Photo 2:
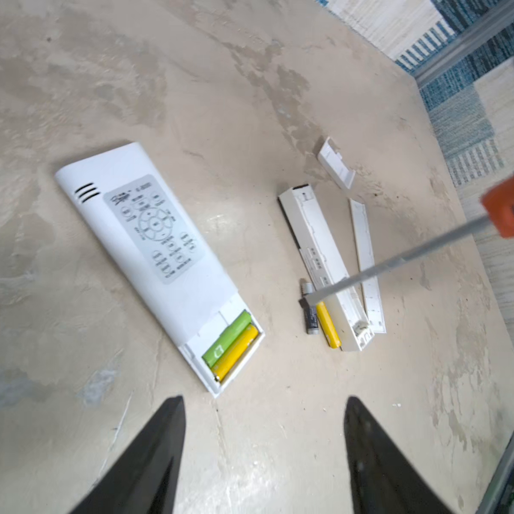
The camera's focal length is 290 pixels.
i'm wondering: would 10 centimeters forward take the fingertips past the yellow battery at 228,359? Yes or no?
yes

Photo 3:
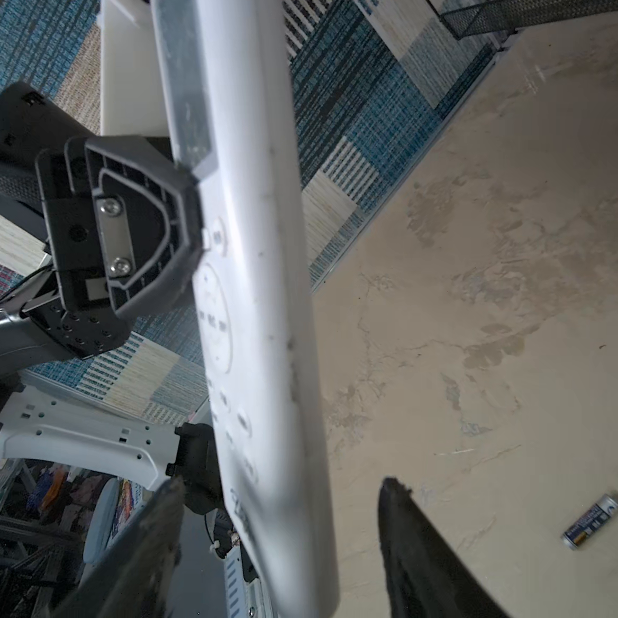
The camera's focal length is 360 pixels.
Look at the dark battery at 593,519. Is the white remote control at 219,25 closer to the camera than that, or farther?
closer

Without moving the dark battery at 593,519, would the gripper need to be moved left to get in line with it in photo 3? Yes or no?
no

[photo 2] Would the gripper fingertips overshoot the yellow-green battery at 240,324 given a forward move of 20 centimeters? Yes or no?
yes

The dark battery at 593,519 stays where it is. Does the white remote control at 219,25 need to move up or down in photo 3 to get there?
down

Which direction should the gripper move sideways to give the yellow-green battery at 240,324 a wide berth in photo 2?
right

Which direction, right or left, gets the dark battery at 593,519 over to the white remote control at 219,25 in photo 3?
left

